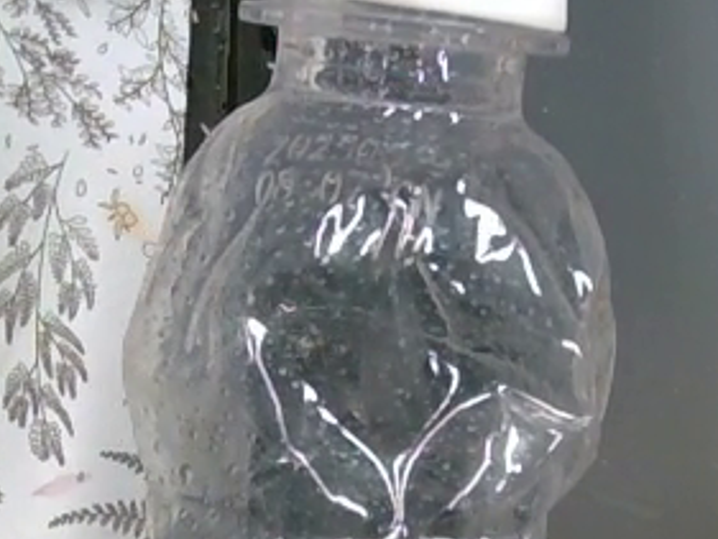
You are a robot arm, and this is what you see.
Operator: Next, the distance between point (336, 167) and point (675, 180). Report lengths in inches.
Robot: 20 in
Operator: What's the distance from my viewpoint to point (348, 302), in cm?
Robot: 8 cm
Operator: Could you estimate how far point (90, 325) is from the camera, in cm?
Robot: 33 cm
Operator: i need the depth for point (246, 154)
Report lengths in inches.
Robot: 3 in
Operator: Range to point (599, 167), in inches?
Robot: 21 in
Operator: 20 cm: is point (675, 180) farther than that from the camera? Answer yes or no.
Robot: yes
